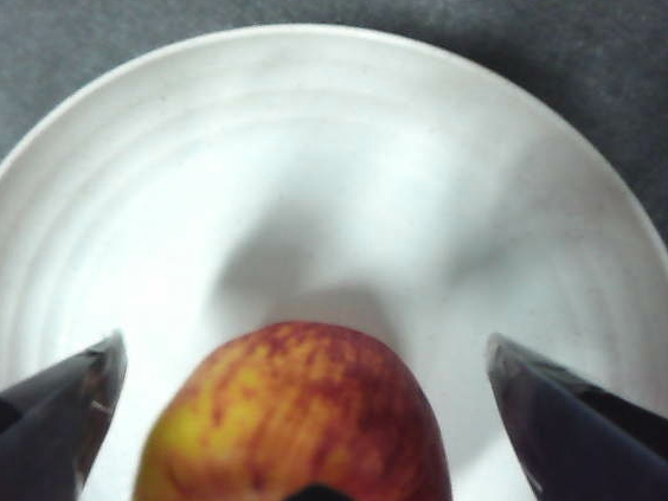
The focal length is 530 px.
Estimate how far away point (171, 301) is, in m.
0.168
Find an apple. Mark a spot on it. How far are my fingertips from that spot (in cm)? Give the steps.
Where the fingertips would meet: at (308, 349), depth ≈ 13.4 cm
Apple: at (297, 431), depth ≈ 9.7 cm
Ahead = object depth - fingertip depth = 9.7 - 13.4 = -3.7 cm
Right of the fingertips ≈ -0.2 cm
Down from the fingertips ≈ 0.8 cm
Total distance = sqrt(ahead^2 + right^2 + down^2) = sqrt((-3.7)^2 + (-0.2)^2 + 0.8^2) = 3.8 cm
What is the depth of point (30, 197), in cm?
14.7
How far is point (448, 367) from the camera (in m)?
0.161
